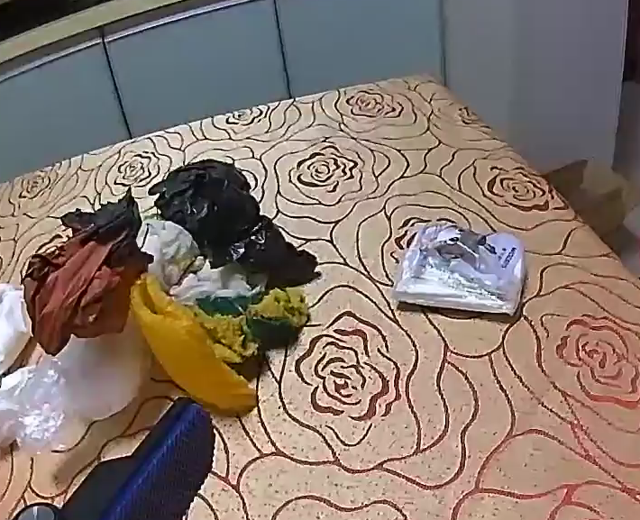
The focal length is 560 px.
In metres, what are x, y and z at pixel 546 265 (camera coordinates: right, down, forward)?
(0.147, 0.004, 0.341)

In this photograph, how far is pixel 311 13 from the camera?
3.610 feet

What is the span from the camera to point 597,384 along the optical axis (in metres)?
0.261

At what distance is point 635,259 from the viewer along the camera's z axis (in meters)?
1.241

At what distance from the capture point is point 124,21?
3.299ft

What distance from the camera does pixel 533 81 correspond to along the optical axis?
102.9 cm

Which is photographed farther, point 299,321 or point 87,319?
point 299,321

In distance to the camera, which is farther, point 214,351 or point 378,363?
point 378,363

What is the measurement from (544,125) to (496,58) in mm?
189

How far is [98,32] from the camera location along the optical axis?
999 millimetres

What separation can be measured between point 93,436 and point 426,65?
1.162 meters

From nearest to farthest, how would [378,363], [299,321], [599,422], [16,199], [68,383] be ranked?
1. [599,422]
2. [68,383]
3. [378,363]
4. [299,321]
5. [16,199]

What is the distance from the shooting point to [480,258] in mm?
308

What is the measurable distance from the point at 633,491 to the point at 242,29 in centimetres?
109.1

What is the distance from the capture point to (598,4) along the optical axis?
3.132ft

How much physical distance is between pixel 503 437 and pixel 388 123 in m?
0.371

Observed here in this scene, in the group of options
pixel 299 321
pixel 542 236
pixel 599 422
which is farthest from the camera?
pixel 542 236

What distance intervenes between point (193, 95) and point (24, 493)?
0.988 metres

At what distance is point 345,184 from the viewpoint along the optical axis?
46.0cm

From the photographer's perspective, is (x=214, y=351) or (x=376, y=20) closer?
(x=214, y=351)

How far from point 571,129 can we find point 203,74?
81.8 cm

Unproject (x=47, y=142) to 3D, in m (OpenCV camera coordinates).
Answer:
(-0.600, -0.243, 1.083)

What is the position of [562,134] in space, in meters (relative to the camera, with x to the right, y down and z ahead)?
(0.531, -0.283, 1.132)
